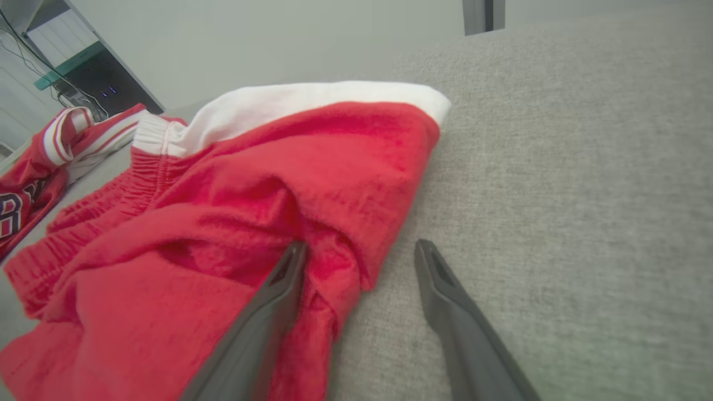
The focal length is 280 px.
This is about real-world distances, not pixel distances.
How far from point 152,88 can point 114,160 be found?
76.6 centimetres

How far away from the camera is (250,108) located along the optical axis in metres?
0.137

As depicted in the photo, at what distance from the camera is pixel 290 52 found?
65.2 cm

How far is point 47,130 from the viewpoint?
28.2cm

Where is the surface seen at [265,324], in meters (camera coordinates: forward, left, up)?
(0.071, 0.023, -0.026)

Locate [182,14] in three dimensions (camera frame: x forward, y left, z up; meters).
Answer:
(0.660, 0.428, 0.522)

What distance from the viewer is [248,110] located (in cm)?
13.7

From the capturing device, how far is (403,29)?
52.7 centimetres

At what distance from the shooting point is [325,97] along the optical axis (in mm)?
135

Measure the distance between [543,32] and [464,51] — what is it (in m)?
0.046

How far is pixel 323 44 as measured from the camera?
1.996ft

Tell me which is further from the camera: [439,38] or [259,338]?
[439,38]

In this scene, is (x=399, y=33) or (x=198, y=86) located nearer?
(x=399, y=33)

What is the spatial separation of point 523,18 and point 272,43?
529 millimetres

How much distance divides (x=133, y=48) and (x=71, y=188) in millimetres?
745

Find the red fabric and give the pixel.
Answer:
[279,167]

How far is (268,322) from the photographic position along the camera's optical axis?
0.235 feet
